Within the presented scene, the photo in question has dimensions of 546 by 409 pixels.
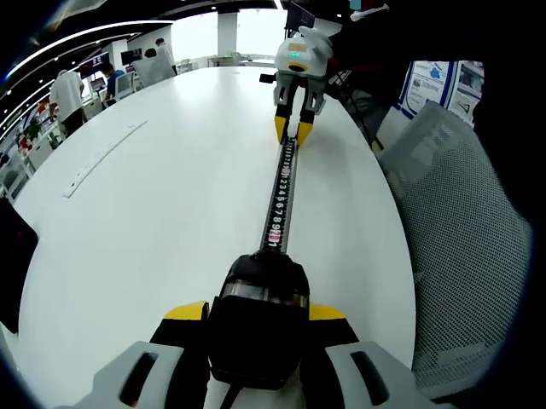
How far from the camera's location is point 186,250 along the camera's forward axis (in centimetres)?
17.0

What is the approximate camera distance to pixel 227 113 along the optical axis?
0.386 meters

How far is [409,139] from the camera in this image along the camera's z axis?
0.254m

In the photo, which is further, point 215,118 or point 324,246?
point 215,118

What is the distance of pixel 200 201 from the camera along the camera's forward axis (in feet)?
0.688

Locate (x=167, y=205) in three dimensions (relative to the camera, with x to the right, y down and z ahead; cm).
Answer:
(-11.8, -1.1, 20.2)

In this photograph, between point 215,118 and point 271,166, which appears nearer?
point 271,166

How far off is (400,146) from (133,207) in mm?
484

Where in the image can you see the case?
[258, 342]

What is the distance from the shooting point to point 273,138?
12.41 inches

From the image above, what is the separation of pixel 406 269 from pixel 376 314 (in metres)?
0.080

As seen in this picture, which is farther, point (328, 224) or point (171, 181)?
point (171, 181)

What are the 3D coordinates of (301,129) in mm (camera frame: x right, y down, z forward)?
(64, -142, 272)

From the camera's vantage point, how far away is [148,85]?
90.6 cm

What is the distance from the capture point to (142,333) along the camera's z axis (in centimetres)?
11.1

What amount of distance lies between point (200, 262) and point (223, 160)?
161mm

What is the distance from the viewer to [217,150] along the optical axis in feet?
0.918

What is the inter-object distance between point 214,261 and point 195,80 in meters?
1.024
